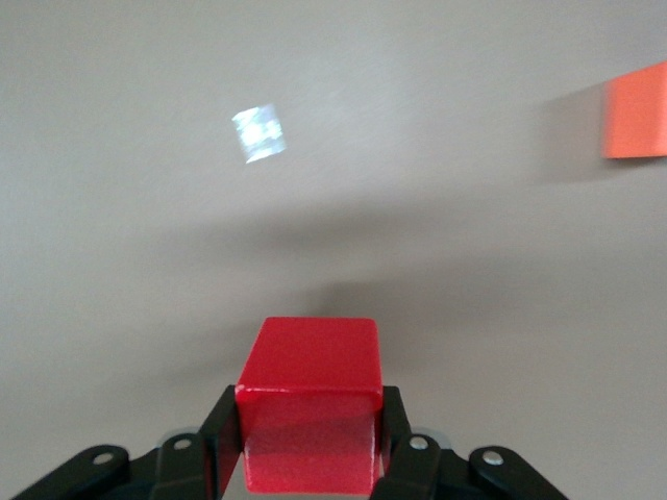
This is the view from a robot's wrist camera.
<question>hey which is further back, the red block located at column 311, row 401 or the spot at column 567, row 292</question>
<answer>the spot at column 567, row 292</answer>
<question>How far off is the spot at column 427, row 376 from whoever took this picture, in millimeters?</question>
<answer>291 millimeters</answer>
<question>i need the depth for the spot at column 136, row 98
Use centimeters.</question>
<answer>24.6 centimeters</answer>
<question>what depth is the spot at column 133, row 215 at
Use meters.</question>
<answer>0.262 meters</answer>
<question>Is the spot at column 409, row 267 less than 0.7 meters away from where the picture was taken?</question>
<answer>yes</answer>
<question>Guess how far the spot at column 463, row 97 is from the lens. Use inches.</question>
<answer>9.9 inches</answer>
